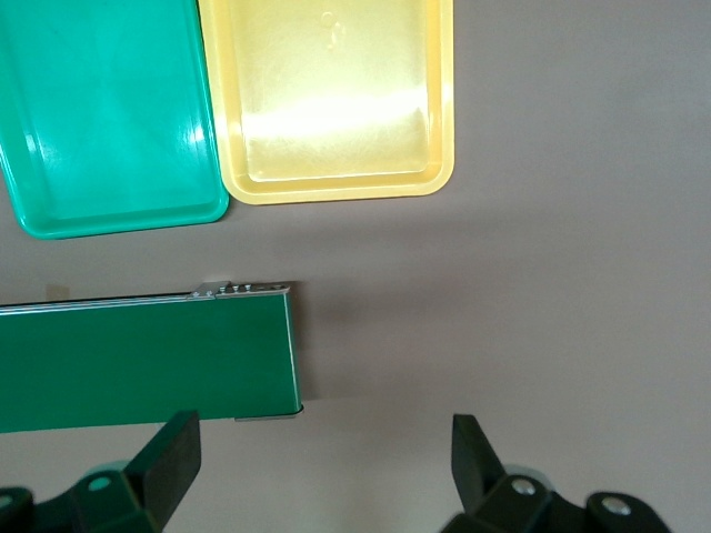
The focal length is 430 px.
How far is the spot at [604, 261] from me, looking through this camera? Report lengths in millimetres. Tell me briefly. The depth is 541 mm.
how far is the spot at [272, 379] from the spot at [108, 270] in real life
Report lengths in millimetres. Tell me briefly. roughly 254 mm
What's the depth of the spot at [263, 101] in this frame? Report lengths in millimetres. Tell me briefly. Depth: 494 mm.
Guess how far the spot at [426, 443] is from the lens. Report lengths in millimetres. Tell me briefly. That's 603 mm.
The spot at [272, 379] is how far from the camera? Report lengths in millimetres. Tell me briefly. Depth: 505 mm.
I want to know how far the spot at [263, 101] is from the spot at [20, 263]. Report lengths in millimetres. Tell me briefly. Looks like 372 mm.
